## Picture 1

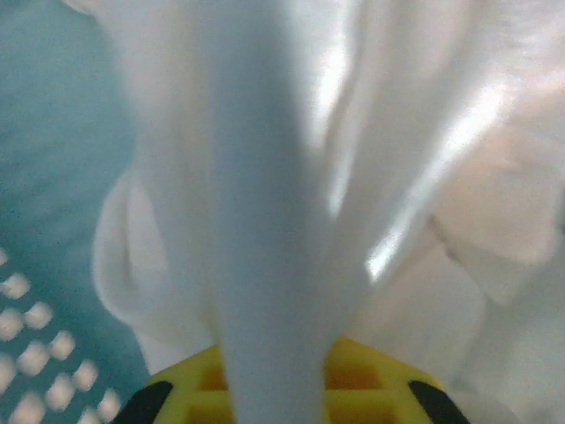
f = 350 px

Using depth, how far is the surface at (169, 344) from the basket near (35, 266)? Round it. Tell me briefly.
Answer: Just about 7 centimetres.
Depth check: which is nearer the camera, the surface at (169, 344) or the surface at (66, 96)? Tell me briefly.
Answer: The surface at (169, 344).
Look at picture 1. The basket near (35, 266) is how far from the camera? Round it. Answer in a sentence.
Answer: It's roughly 15 centimetres from the lens.
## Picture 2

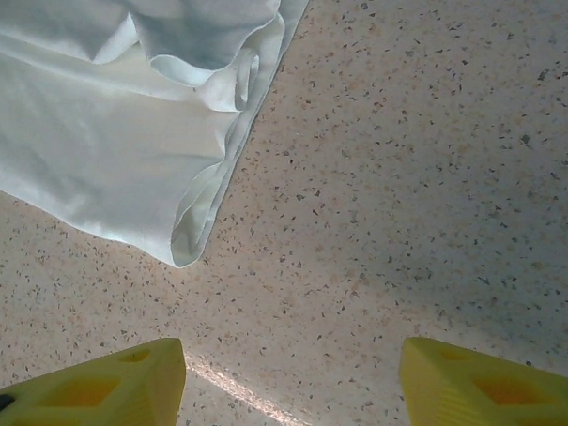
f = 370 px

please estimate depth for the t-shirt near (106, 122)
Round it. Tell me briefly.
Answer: Depth: 25 centimetres.
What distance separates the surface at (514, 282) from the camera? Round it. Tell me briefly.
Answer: 16 centimetres or so.
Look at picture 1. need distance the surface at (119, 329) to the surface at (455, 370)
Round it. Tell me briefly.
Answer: ~14 centimetres
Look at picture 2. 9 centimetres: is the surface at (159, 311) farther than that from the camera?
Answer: yes
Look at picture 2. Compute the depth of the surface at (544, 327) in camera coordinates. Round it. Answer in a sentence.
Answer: I'd estimate 15 centimetres.
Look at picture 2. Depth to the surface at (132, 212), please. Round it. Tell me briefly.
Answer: About 22 centimetres.
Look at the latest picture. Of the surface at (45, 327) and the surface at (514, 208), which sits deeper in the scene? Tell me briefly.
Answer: The surface at (45, 327).
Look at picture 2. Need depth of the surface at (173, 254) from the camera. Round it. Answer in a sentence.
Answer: That's 21 centimetres.
